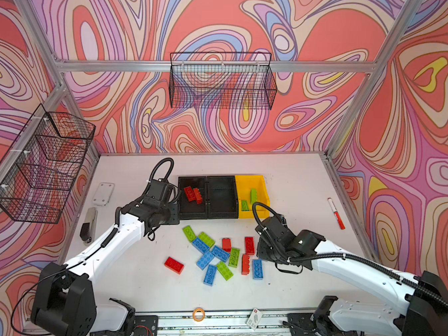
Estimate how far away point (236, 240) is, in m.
0.933
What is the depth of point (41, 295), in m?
0.421
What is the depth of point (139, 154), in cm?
128.6
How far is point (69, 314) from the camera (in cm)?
40.6
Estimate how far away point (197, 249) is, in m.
0.912
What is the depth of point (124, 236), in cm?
52.1
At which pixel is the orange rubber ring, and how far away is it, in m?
(198, 309), 0.772 m
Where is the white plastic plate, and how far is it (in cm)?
(104, 191), 107.3 cm
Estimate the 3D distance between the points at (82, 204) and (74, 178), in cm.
39.8
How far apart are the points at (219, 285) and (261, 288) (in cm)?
14.2
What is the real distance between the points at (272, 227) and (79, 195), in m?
0.894
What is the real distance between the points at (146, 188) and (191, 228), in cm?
35.0
